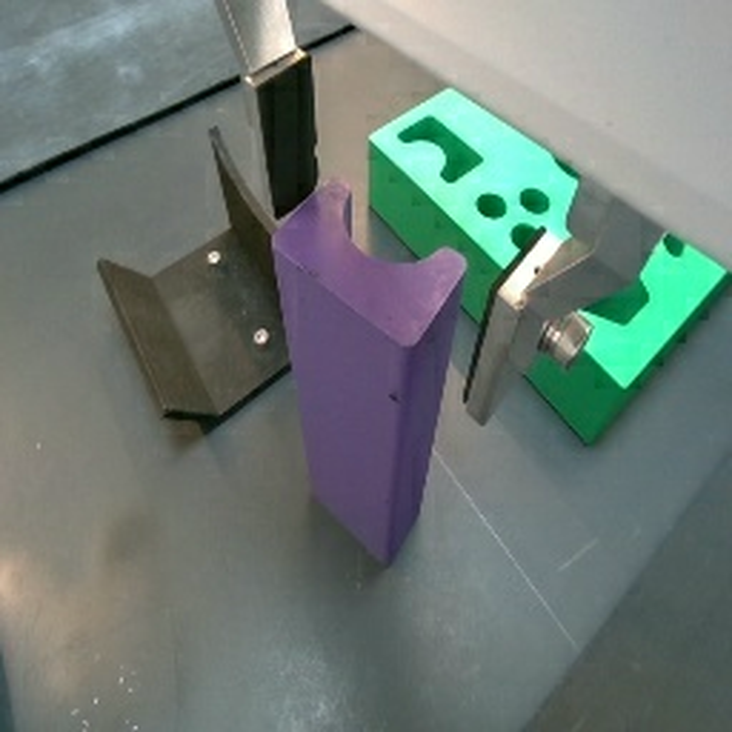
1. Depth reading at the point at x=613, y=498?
26.6cm
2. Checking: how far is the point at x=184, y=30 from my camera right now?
46.0cm
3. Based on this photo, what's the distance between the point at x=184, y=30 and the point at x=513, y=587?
49.3cm
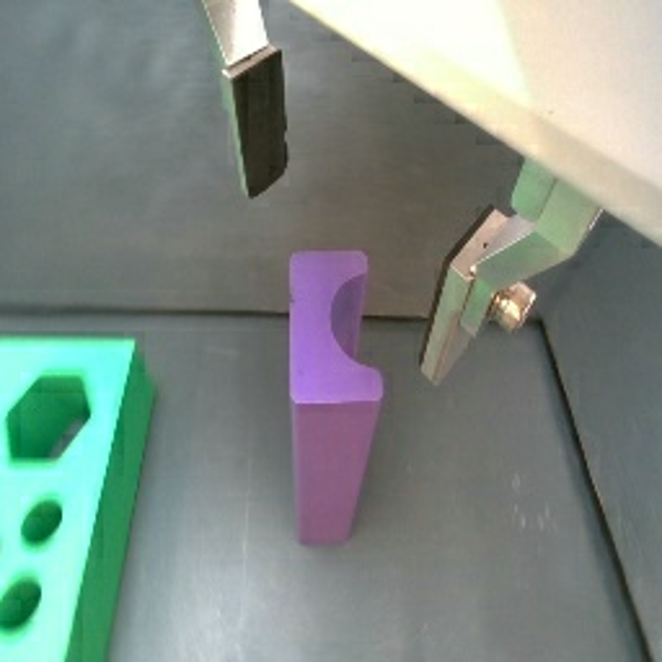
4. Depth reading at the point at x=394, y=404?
32.2cm
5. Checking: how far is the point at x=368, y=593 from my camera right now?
26.0cm
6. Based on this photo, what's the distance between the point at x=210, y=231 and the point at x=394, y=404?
18.5cm
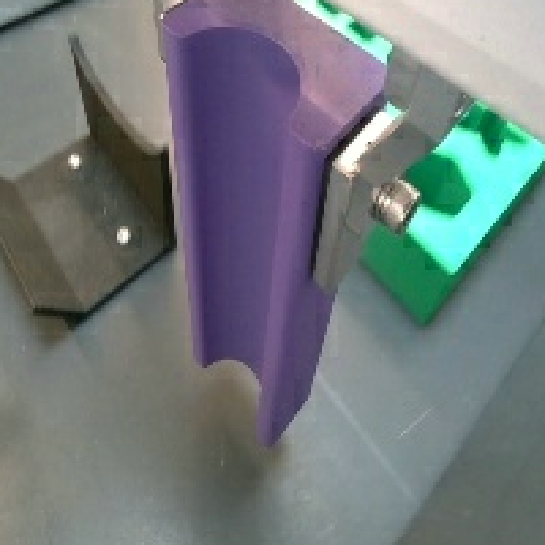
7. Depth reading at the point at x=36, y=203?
31.7cm
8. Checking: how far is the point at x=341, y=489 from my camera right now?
25.5cm
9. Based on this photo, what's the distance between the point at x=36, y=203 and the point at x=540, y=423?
35.7cm
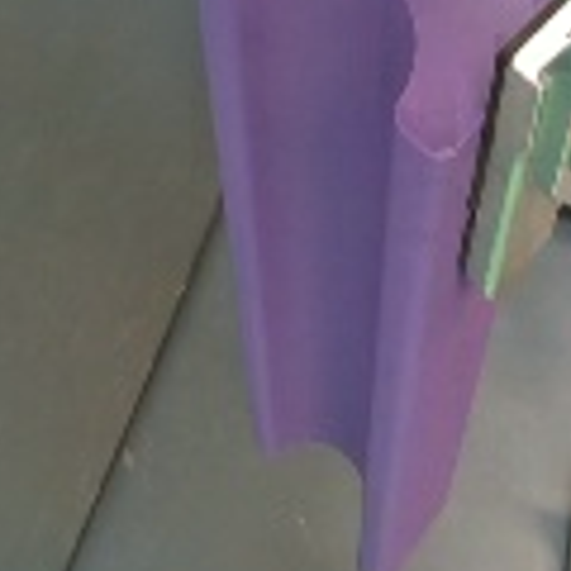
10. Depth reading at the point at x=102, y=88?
37.0cm
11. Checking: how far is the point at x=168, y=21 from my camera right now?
40.8cm
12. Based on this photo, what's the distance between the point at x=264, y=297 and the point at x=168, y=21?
23.5cm
